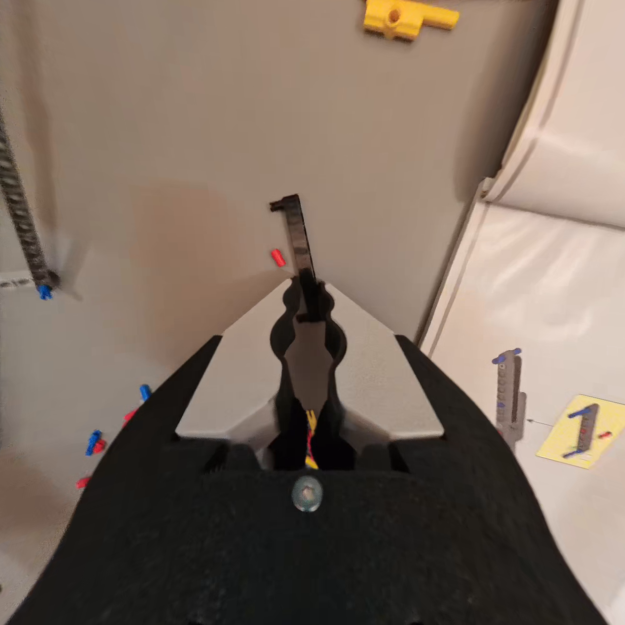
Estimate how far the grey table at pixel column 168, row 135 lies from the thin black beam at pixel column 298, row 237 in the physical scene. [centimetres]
9 centimetres
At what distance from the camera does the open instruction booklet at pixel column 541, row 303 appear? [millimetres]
138 millimetres
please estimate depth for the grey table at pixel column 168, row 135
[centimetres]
14 centimetres
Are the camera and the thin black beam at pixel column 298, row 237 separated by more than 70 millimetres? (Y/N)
Y
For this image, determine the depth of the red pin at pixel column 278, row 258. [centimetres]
15 centimetres
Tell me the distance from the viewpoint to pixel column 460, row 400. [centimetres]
7 centimetres
